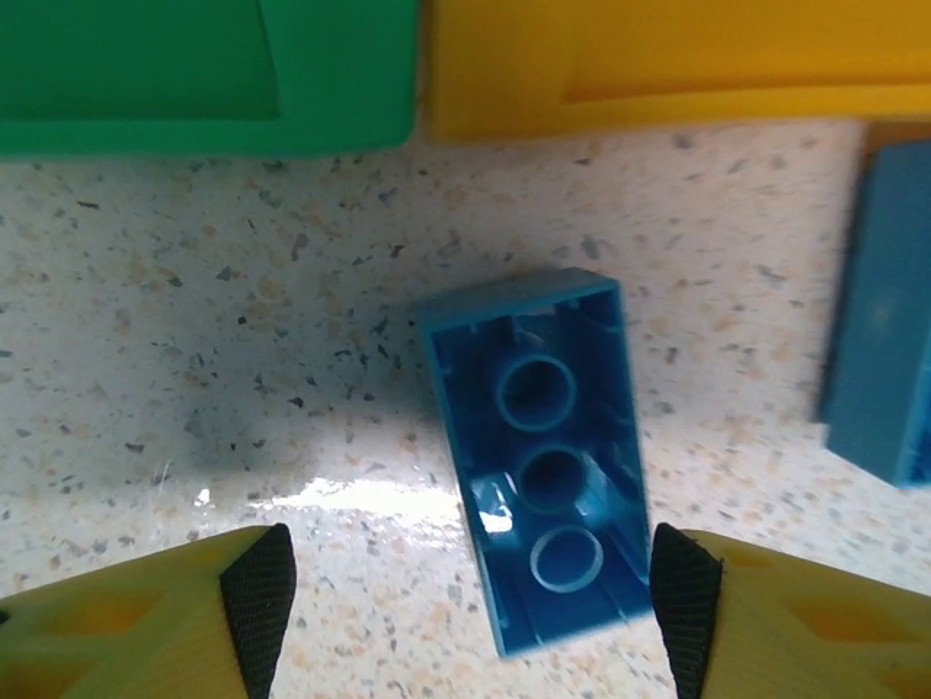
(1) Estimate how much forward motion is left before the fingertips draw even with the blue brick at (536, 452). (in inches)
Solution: 0.6 inches more.
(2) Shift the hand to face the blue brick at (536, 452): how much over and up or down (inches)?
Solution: 0.4 inches to the right and 0.4 inches up, roughly.
